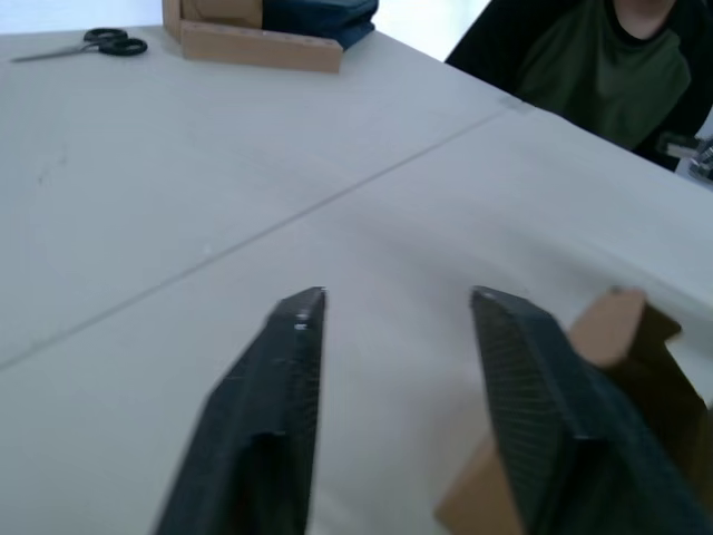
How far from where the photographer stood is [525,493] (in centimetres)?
6.9

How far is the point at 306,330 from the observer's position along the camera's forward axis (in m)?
0.076

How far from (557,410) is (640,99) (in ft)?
3.361

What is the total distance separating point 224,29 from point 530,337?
544 mm

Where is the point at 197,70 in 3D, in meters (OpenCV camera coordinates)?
(-0.183, -0.226, 0.498)

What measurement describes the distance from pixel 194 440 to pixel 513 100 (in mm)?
860

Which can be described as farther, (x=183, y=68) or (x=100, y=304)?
(x=183, y=68)

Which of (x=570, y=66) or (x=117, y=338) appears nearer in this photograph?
(x=117, y=338)

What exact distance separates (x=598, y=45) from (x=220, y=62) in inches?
28.80

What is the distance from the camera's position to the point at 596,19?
0.825 meters

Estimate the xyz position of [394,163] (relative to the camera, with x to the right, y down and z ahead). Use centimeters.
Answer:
(3.8, -10.6, 44.4)

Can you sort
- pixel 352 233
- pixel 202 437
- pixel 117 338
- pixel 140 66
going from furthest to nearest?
pixel 140 66 > pixel 352 233 > pixel 117 338 > pixel 202 437

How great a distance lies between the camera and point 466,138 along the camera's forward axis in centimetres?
53.9

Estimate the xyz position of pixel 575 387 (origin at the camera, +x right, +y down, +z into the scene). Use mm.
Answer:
(31, 17, 62)

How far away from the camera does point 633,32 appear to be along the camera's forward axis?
0.820 meters

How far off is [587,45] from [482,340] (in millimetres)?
974

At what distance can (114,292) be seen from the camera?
0.836 feet

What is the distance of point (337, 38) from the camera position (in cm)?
60.7

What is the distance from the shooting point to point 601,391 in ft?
0.204

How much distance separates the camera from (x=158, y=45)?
0.523 m

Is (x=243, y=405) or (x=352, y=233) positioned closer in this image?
(x=243, y=405)

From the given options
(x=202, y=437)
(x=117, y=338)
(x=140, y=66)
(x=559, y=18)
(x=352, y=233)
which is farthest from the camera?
(x=559, y=18)
